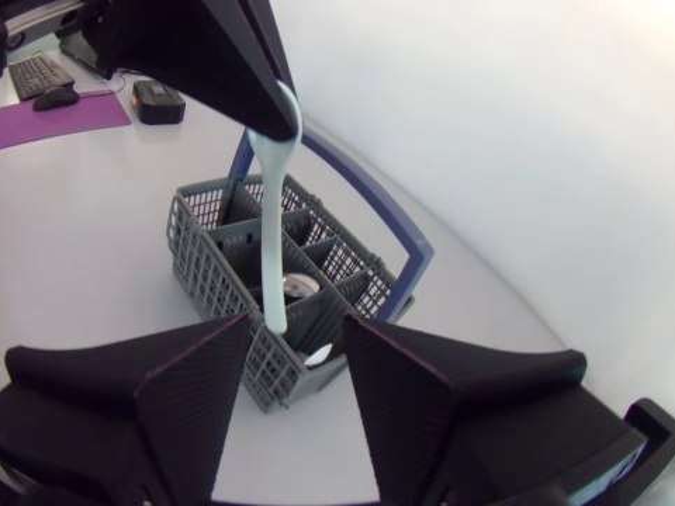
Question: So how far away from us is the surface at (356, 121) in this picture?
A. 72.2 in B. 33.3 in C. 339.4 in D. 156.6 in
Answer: B.

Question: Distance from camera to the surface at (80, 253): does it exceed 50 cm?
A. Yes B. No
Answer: B.

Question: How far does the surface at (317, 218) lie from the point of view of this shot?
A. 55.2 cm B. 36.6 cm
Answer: B.

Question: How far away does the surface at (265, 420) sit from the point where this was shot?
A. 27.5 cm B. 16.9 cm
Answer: A.

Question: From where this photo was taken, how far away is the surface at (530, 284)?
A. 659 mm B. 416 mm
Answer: A.

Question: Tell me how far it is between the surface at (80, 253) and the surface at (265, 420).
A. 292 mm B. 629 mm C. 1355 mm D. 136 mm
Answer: A.

